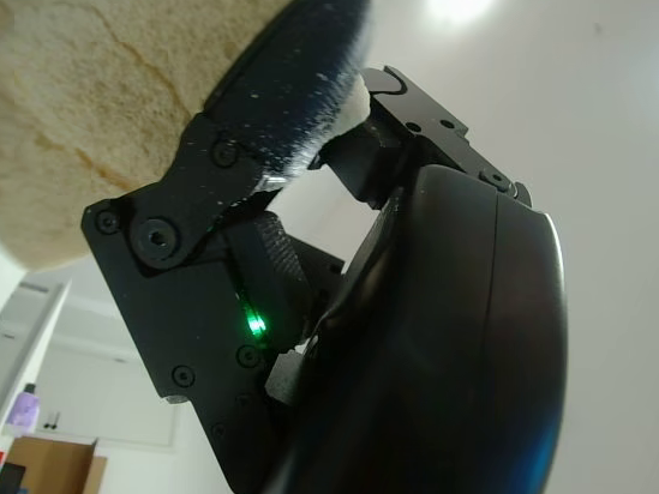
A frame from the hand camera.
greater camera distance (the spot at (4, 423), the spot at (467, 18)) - The spot at (467, 18)
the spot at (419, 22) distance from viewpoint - 10.5 feet
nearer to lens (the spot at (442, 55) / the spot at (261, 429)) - The spot at (261, 429)
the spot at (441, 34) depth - 10.6 feet
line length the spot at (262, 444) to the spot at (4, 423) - 4.9 feet
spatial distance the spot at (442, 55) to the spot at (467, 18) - 1.2 feet
